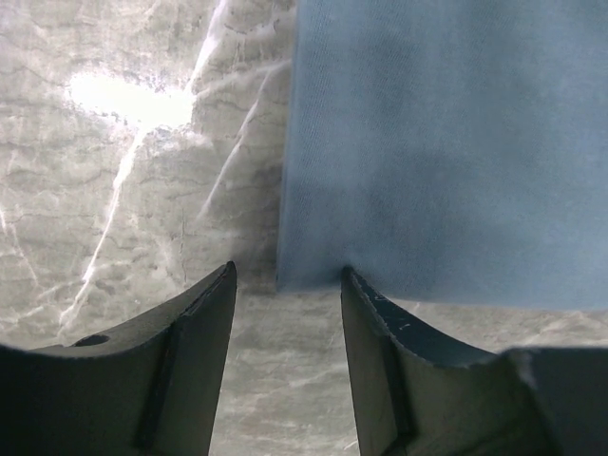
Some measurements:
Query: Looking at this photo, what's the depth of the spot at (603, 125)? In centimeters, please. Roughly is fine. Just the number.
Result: 12
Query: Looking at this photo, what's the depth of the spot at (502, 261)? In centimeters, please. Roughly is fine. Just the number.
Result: 15
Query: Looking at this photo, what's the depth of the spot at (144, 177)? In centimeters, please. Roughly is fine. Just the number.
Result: 13
